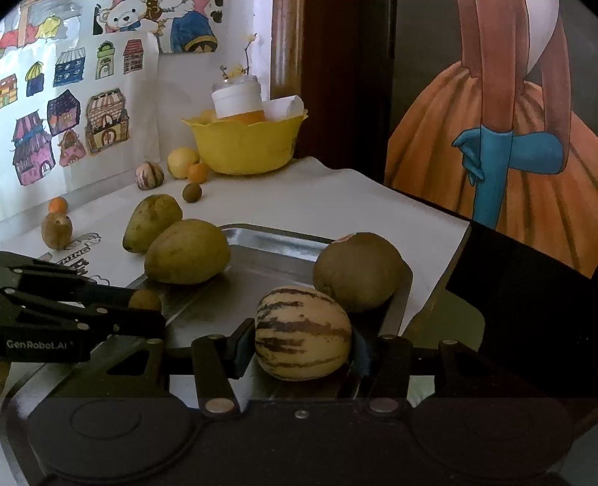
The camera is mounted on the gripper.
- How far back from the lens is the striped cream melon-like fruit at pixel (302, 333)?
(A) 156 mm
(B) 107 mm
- (B) 107 mm
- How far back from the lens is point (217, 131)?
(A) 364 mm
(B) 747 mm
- (A) 364 mm
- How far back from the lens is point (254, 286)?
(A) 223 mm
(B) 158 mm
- (A) 223 mm
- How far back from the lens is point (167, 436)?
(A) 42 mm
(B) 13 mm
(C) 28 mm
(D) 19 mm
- (A) 42 mm
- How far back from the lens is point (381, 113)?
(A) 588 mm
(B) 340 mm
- (A) 588 mm
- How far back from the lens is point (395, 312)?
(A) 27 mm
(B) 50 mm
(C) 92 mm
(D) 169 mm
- (D) 169 mm
